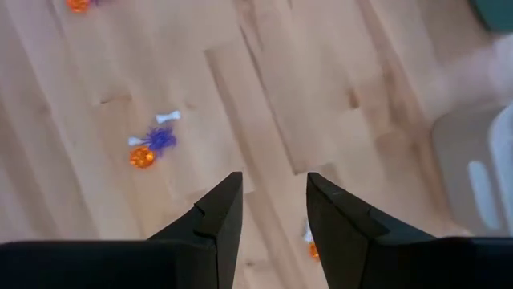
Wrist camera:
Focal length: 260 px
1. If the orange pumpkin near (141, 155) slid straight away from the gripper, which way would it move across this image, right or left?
left
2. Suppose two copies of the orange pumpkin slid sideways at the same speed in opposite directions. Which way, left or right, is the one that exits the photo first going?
left
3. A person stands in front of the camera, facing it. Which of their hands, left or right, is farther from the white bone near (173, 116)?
left
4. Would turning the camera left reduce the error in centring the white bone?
yes
